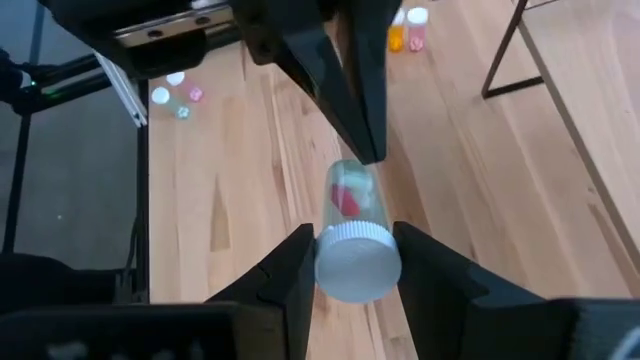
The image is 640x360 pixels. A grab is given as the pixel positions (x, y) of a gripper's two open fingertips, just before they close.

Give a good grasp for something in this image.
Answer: [[124, 306], [139, 268]]

